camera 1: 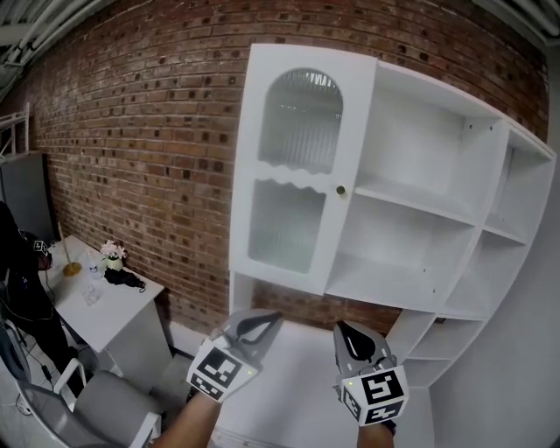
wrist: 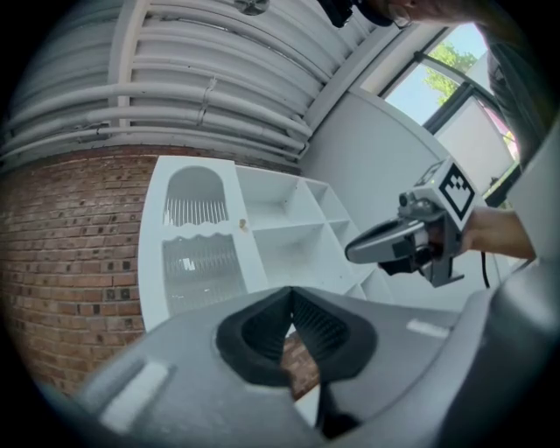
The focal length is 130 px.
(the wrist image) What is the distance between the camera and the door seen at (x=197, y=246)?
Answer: About 30.6 centimeters
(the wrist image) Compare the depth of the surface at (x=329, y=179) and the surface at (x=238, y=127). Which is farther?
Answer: The surface at (x=329, y=179)
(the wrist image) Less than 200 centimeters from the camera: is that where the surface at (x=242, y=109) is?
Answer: Yes
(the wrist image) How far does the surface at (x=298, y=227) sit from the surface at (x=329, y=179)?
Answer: About 91.6 centimeters
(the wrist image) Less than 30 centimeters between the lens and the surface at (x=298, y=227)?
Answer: No
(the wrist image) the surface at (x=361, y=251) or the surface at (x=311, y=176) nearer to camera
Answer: The surface at (x=361, y=251)
